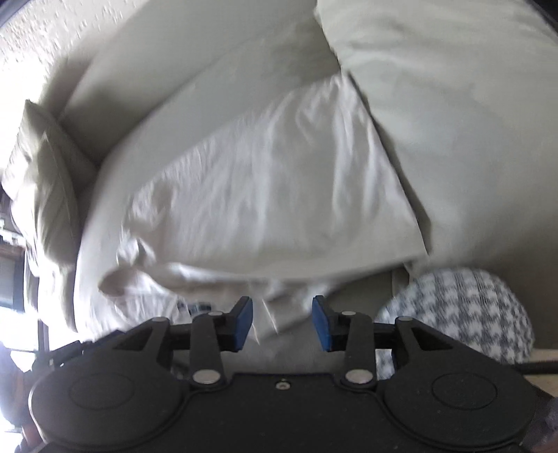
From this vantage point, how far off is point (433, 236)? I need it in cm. Estimated at 18.7 cm.
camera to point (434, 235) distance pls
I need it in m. 0.187 m.
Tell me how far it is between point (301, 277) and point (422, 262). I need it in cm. My estimate is 10.9 cm.
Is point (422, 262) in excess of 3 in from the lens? Yes.
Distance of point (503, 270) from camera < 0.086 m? No.
